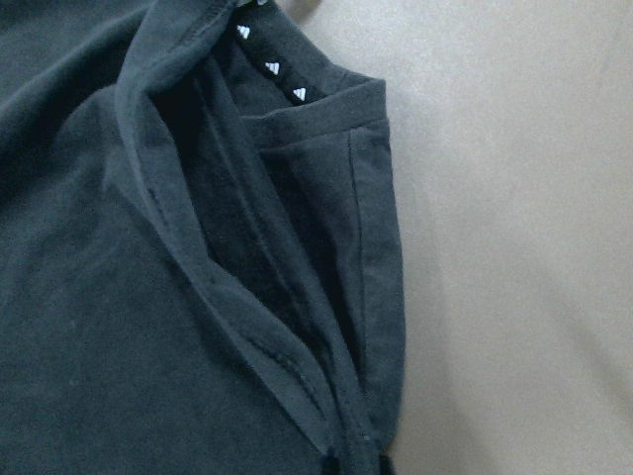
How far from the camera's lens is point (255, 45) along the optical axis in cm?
19.9

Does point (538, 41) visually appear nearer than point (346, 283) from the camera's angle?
No

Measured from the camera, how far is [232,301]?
6.39 inches

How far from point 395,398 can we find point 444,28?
153mm

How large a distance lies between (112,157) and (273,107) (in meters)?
0.071

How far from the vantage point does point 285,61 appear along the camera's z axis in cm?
19.7

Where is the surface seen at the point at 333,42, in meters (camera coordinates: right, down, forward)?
(0.007, -0.086, 0.203)

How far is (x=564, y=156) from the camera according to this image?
177mm

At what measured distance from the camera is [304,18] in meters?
0.208

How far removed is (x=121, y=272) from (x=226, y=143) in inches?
2.69

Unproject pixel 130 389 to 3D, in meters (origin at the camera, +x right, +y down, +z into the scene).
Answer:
(-0.072, 0.059, 0.175)

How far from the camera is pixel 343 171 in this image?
17.0cm

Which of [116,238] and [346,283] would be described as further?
[116,238]

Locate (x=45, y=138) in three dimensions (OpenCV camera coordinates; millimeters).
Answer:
(-118, -42, 197)

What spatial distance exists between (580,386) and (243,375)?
119 mm

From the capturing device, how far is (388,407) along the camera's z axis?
161 mm

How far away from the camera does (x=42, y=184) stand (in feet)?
0.644

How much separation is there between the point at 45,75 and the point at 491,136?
187 mm

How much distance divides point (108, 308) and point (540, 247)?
0.170 meters

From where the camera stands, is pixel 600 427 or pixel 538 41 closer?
pixel 600 427

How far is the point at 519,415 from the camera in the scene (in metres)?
0.158
